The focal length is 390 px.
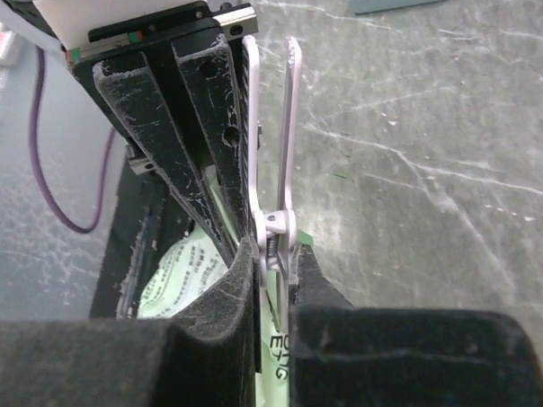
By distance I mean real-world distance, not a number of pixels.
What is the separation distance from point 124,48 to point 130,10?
15mm

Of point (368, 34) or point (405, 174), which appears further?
point (368, 34)

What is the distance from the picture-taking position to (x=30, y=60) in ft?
2.38

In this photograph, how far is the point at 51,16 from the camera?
149 millimetres

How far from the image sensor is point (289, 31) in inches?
18.14

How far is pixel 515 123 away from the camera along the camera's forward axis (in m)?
0.31

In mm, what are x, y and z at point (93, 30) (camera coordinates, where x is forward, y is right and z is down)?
(156, -69, -68)

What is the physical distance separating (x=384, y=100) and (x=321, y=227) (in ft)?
0.46

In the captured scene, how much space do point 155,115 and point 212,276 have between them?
13.8 centimetres

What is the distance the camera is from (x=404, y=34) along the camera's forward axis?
1.269ft

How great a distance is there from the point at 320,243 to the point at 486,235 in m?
0.14

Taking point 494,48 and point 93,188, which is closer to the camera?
point 494,48

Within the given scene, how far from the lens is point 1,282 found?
56.8 cm

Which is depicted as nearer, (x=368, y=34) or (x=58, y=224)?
(x=368, y=34)

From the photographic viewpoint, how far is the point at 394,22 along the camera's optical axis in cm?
39.7

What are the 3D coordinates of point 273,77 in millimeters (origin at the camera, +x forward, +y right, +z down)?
(450, 4, -145)

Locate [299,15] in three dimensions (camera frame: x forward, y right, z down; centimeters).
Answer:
(46.0, 3.4, -22.3)

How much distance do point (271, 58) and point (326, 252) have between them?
24.4cm

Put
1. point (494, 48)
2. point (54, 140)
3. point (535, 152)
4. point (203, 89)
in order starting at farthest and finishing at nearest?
point (54, 140), point (494, 48), point (535, 152), point (203, 89)

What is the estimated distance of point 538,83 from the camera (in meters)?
0.31

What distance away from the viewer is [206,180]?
0.19m

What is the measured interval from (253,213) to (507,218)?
0.24 metres

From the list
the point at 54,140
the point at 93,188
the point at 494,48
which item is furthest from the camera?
the point at 54,140
